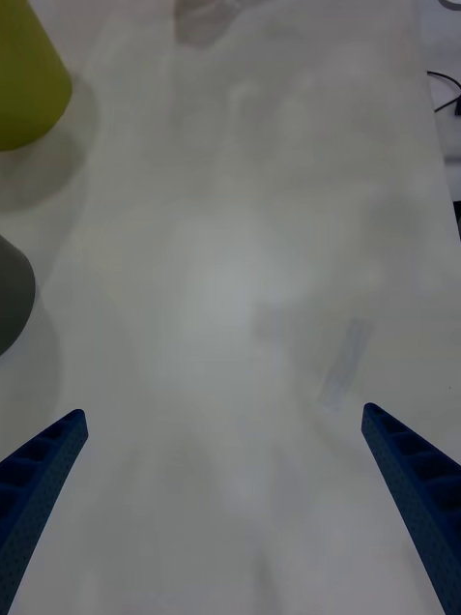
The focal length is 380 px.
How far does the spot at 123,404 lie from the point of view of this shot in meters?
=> 0.360 m
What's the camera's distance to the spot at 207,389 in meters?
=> 0.349 m
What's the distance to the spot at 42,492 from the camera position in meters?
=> 0.111 m
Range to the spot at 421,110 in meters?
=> 0.400 m
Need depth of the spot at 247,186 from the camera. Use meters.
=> 0.412 m
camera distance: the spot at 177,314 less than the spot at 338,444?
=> no
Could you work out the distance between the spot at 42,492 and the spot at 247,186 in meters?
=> 0.362 m
